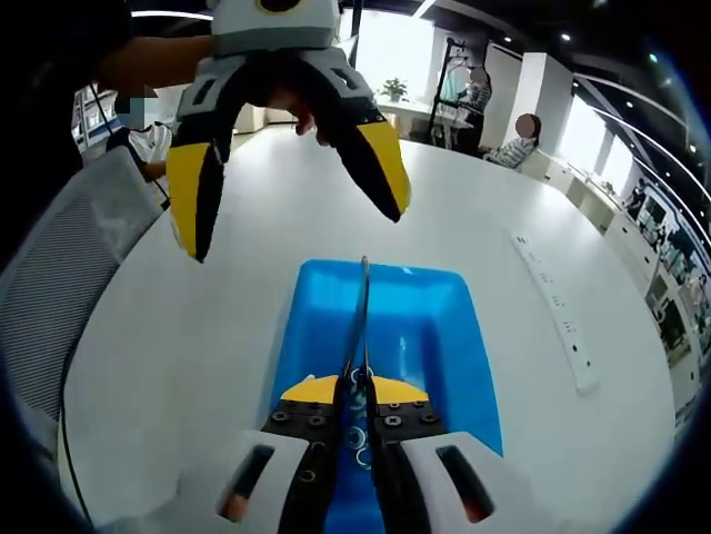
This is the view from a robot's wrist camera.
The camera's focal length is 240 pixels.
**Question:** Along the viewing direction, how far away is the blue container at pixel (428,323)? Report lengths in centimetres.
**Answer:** roughly 19.2 cm

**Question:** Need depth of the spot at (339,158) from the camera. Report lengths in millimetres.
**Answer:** roughly 462 mm

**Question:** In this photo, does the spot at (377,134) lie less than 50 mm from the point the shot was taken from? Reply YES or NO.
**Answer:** NO

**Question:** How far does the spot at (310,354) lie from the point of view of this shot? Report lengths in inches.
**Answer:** roughly 6.6 in

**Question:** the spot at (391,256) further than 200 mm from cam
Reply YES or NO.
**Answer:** YES

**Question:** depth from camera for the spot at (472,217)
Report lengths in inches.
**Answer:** roughly 13.6 in

